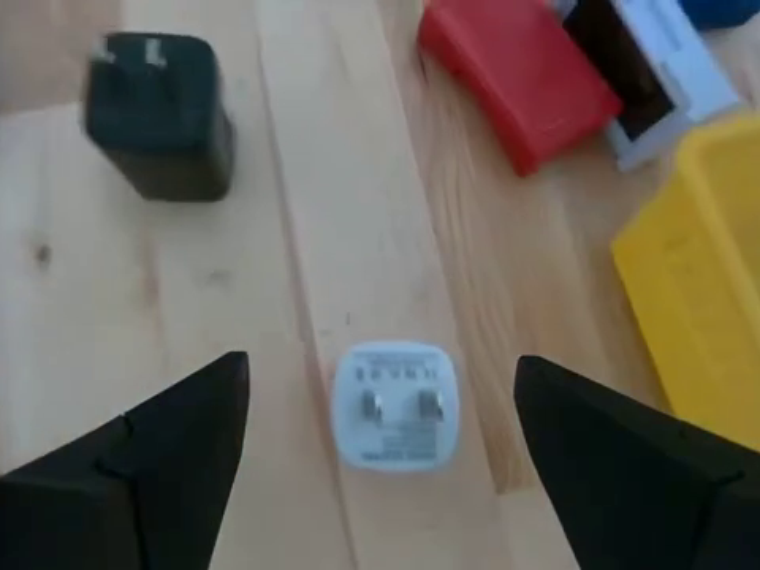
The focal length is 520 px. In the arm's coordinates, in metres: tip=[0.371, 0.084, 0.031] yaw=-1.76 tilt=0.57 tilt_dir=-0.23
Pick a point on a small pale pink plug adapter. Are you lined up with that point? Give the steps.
Small pale pink plug adapter: at (395, 406)
Going straight down, the gripper lands at: (381, 377)
Gap right in the image ≈ 0.003 m
Gap up in the image ≈ -0.006 m
Image right, in the arm's axes = (cos(yaw), sin(yaw)) = (cos(-1.76), sin(-1.76)) = (-0.188, -0.982)
Image up, in the arm's axes = (-sin(yaw), cos(yaw)) = (0.982, -0.188)
Move = gap right · image right + gap up · image up = 0.003 · (-0.188, -0.982) + (-0.006) · (0.982, -0.188) = (-0.006, -0.002) m
New position = tip + move = (0.371, 0.084) + (-0.006, -0.002) = (0.365, 0.082) m
Length of the move = √((-0.006)² + (-0.002)²) = 0.006 m
Lined up (within 0.02 m)? 0.006 < 0.02, so yes
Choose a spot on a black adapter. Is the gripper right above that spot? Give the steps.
Black adapter: at (159, 116)
Going straight down, the gripper lands at: (381, 377)
Gap right in the image ≈ -0.055 m
Gap up in the image ≈ 0.063 m
Image right, in the arm's axes = (cos(yaw), sin(yaw)) = (cos(-1.76), sin(-1.76)) = (-0.188, -0.982)
Image up, in the arm's axes = (-sin(yaw), cos(yaw)) = (0.982, -0.188)
Move = gap right · image right + gap up · image up = -0.055 · (-0.188, -0.982) + 0.063 · (0.982, -0.188) = (0.072, 0.042) m
New position = tip + move = (0.371, 0.084) + (0.072, 0.042) = (0.443, 0.126) m
Length of the move = √(0.072² + 0.042²) = 0.083 m
Lined up (within 0.02 m)? 0.083 ≥ 0.02, so no
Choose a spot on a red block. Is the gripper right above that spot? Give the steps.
Red block: at (516, 79)
Going straight down, the gripper lands at: (381, 377)
Gap right in the image ≈ 0.045 m
Gap up in the image ≈ 0.091 m
Image right, in the arm's axes = (cos(yaw), sin(yaw)) = (cos(-1.76), sin(-1.76)) = (-0.188, -0.982)
Image up, in the arm's axes = (-sin(yaw), cos(yaw)) = (0.982, -0.188)
Move = gap right · image right + gap up · image up = 0.045 · (-0.188, -0.982) + 0.091 · (0.982, -0.188) = (0.081, -0.061) m
New position = tip + move = (0.371, 0.084) + (0.081, -0.061) = (0.452, 0.023) m
Length of the move = √(0.081² + (-0.061)²) = 0.101 m
Lined up (within 0.02 m)? 0.101 ≥ 0.02, so no
